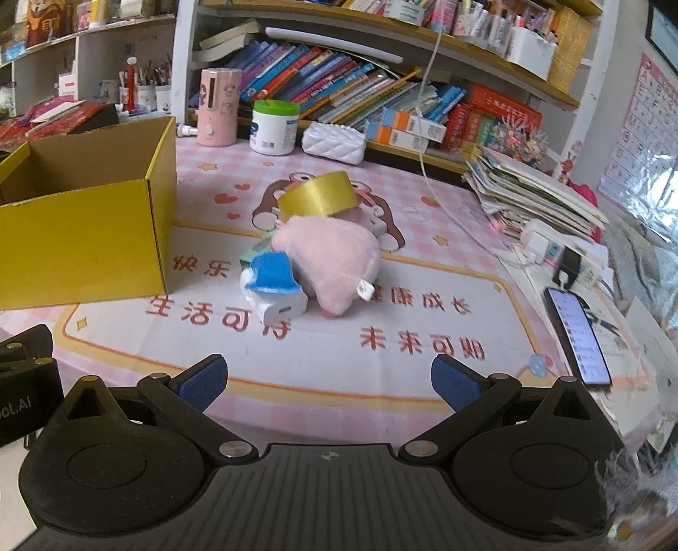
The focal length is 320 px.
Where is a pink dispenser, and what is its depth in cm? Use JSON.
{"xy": [218, 108], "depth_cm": 52.8}
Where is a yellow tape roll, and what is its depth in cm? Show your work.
Location: (318, 197)
Opposite edges: (278, 208), (353, 188)
Apparent size = sqrt((353 - 278)^2 + (208 - 188)^2) = 78 px
Real size ≈ 8.5 cm
Distance from the camera = focal length * real size / apparent size = 320 * 8.5 / 78 = 34.9 cm
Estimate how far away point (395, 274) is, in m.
0.37
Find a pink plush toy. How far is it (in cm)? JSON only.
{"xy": [335, 259], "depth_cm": 26.7}
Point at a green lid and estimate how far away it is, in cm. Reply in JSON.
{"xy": [277, 108], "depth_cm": 52.3}
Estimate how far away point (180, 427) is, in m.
0.06
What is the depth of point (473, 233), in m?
0.50
